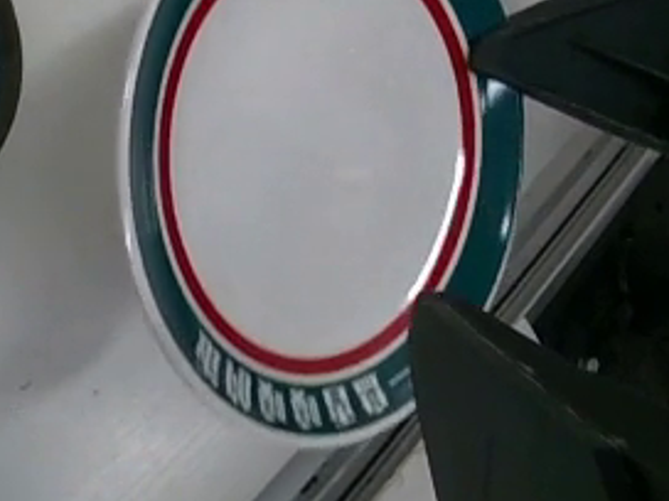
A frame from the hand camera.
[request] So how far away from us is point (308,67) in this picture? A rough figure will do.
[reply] ~12 inches
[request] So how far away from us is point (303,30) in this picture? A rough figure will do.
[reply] ~12 inches
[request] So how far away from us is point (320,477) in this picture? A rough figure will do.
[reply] ~18 inches
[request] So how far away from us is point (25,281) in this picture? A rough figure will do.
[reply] ~15 inches
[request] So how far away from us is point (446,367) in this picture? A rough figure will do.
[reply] ~5 inches
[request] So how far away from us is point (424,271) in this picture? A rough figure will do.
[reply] ~13 inches
